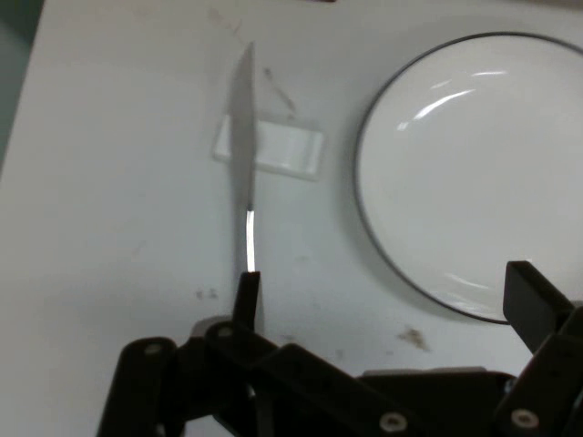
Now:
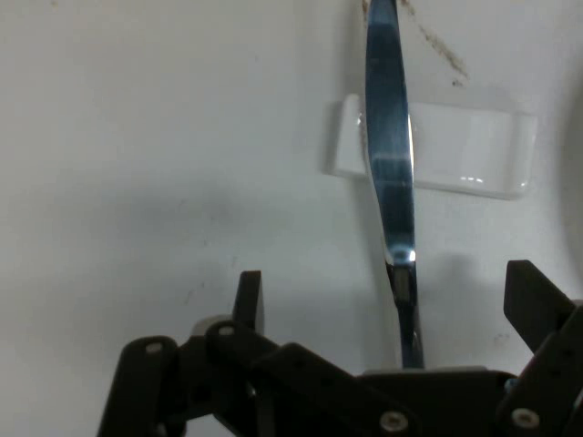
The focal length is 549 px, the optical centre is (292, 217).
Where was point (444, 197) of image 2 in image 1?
[277, 178]
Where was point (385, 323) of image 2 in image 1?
[234, 247]
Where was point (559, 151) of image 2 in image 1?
[342, 157]
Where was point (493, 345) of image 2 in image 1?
[293, 263]
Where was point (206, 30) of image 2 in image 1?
[158, 76]
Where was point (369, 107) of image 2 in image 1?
[235, 121]
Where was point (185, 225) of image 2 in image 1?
[128, 182]
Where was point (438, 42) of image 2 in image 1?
[284, 94]
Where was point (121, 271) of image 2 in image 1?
[86, 206]
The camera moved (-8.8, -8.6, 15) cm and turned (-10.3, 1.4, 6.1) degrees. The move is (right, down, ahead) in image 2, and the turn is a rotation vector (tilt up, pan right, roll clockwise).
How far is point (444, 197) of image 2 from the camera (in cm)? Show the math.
Same point in image 1: (277, 178)
Lens distortion: small
With the camera's turn undone = (277, 178) rotated by (10.3, -1.4, -6.1) degrees = (253, 79)
Shift in x = 253 − 444 = -191 px
Pixels from centre = 253 − 292 = -39 px
Depth = (focal length × move right − pixels from centre × move ahead) ÷ shift = (549 × (-8.8) − (-39) × 15) ÷ (-191) = (-4831.2 − (-585)) ÷ (-191) = -4246.2 ÷ (-191) = 22.2 cm
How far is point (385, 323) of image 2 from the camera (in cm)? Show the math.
Same point in image 1: (234, 247)
Lens distortion: small
With the camera's turn undone = (234, 247) rotated by (10.3, -1.4, -6.1) degrees = (218, 155)
Shift in y = 155 − 323 = -168 px
Pixels from centre = 155 − 217 = -62 px
Depth = (focal length × move down − pixels from centre × move ahead) ÷ shift = (549 × (-8.6) − (-62) × 15) ÷ (-168) = (-4721.4 − (-930)) ÷ (-168) = -3791.4 ÷ (-168) = 22.6 cm
